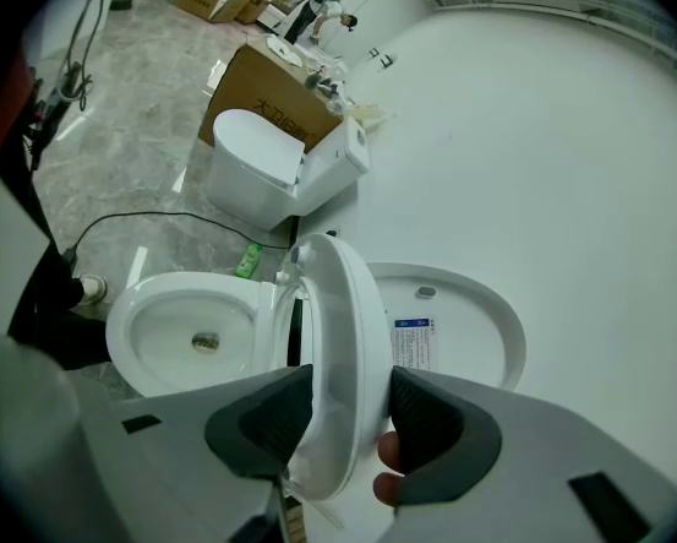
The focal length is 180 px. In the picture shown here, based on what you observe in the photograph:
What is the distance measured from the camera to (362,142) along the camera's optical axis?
70.5cm

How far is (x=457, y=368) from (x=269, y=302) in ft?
1.629

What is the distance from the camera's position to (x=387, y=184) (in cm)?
72.2

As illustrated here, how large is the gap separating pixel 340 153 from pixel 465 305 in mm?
661

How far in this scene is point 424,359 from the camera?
0.349 m

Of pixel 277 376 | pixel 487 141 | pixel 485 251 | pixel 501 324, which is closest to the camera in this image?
pixel 277 376

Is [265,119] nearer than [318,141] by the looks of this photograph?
Yes

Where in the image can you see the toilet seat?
[344, 326]

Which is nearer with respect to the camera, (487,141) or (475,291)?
(475,291)

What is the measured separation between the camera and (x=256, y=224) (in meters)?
1.043

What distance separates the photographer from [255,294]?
504mm

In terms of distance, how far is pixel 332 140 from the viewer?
2.483ft

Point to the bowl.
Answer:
(146, 304)

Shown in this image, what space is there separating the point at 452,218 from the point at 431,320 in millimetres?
315

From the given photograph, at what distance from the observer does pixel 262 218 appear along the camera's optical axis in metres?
0.985

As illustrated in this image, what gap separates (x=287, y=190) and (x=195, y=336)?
694 millimetres

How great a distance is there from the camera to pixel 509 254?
34.0 centimetres

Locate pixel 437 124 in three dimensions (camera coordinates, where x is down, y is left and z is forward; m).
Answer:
(-0.650, -0.417, 0.621)

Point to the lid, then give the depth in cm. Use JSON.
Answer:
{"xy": [476, 326], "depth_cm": 31.4}

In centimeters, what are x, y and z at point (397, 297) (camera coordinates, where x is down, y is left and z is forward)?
(6.3, -14.3, 43.3)
